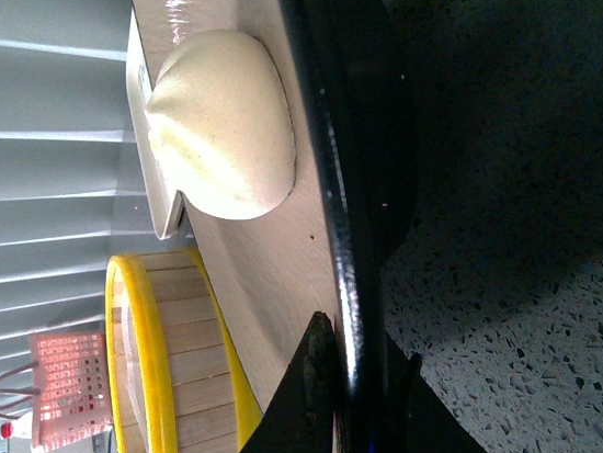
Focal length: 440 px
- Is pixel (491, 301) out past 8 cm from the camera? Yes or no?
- yes
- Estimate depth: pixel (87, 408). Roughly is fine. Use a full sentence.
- The camera is separated from pixel (87, 408) by 103 cm.
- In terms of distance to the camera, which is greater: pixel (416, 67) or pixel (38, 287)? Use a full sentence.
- Of pixel (416, 67) and pixel (38, 287), the more distant from the viewpoint is pixel (38, 287).
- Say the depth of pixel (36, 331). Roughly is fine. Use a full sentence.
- From the lens, pixel (36, 331) is about 119 cm away.
